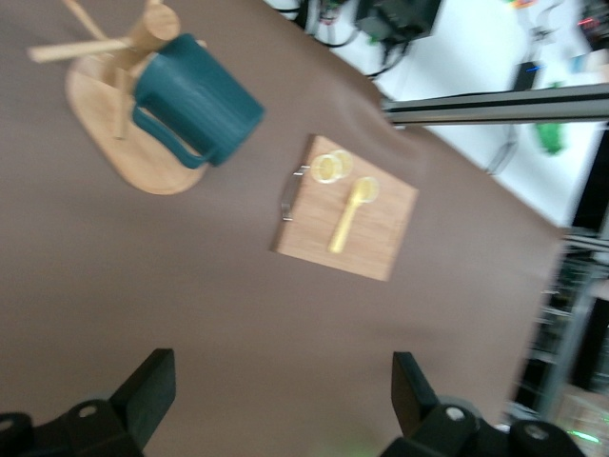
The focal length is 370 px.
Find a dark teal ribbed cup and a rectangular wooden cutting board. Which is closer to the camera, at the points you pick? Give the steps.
Dark teal ribbed cup: at (195, 104), depth: about 32.1 cm
Rectangular wooden cutting board: at (376, 243), depth: about 86.1 cm
Comparison: 32.1 < 86.1
Closer to the camera: dark teal ribbed cup
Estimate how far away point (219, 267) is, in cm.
65.8
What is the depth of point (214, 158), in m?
0.348
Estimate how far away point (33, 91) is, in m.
0.460
